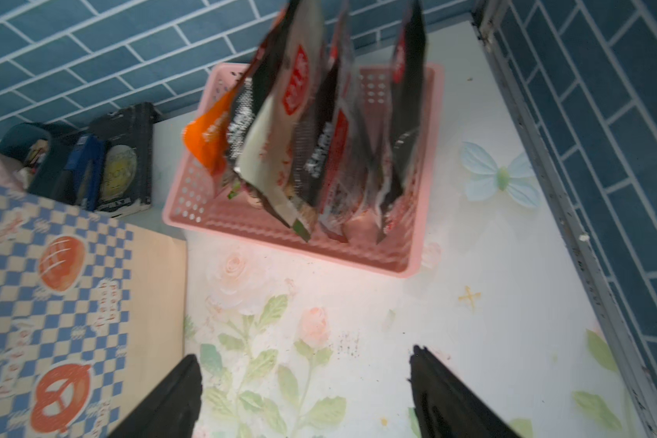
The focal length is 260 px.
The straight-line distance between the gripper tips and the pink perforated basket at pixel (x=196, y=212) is 0.366 metres.
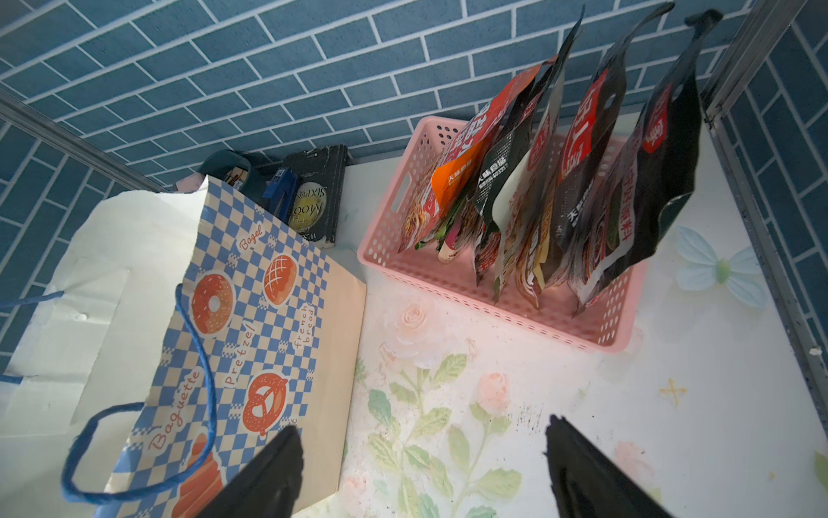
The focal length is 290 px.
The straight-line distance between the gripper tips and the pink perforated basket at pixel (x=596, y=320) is 0.367 metres.
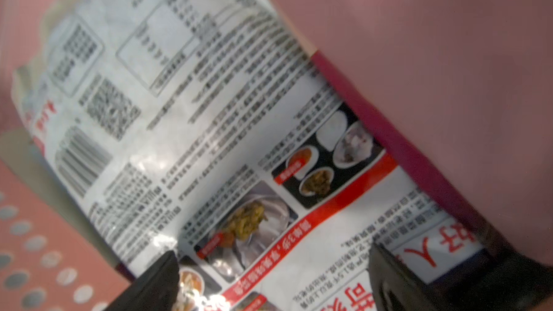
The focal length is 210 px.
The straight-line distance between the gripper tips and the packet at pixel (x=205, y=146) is 0.056 metres.
